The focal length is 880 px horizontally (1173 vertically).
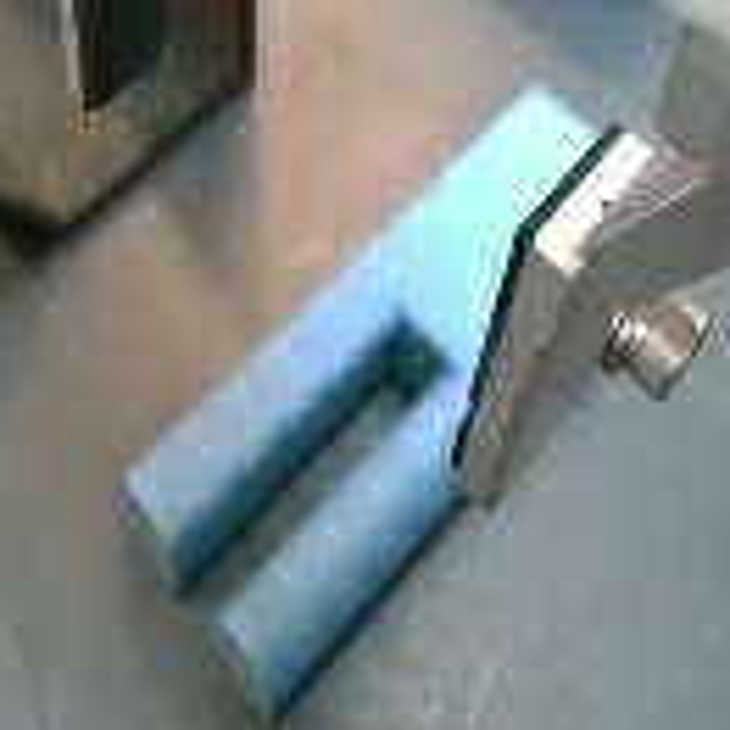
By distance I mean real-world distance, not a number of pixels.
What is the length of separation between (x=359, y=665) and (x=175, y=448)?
0.06 metres

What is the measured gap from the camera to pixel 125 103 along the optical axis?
26.6 centimetres

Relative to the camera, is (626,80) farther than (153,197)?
Yes

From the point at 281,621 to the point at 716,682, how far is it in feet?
0.33

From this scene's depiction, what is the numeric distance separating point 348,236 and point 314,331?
1.87 inches

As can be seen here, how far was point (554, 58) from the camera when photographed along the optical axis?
0.30m

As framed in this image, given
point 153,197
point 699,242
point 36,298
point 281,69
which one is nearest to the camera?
point 699,242

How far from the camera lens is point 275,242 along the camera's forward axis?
25.6 cm

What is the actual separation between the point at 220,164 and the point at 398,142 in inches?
2.20

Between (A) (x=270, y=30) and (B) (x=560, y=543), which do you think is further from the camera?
(A) (x=270, y=30)

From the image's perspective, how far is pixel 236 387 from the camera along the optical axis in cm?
20.8

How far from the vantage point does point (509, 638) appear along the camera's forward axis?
0.21 metres

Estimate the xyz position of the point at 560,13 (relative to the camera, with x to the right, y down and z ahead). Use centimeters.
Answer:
(6.5, -9.0, 31.5)

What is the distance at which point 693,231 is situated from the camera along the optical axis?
10.5 centimetres

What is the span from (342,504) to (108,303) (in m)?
0.09

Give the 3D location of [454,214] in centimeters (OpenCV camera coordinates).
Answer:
(2.3, -3.0, 24.1)

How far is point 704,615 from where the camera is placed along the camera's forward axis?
21.7cm

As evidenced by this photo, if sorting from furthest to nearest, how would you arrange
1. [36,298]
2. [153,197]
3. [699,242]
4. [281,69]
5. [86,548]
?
[281,69] > [153,197] > [36,298] > [86,548] > [699,242]

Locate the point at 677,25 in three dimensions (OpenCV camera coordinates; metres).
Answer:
(0.104, -0.086, 0.317)

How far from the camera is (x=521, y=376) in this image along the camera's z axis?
12.4cm

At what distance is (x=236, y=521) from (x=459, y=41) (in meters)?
0.16

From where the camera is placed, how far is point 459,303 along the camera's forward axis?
0.23m

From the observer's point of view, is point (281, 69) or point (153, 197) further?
point (281, 69)
